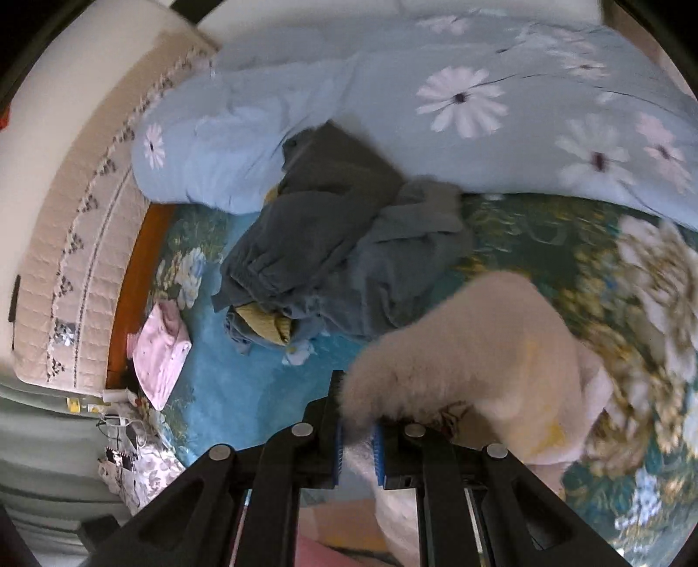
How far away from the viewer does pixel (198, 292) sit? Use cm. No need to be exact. Approximately 67 cm.
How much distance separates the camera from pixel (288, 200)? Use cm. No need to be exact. Roughly 39 cm.
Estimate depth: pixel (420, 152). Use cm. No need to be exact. Pixel (420, 152) sits about 40 cm away.
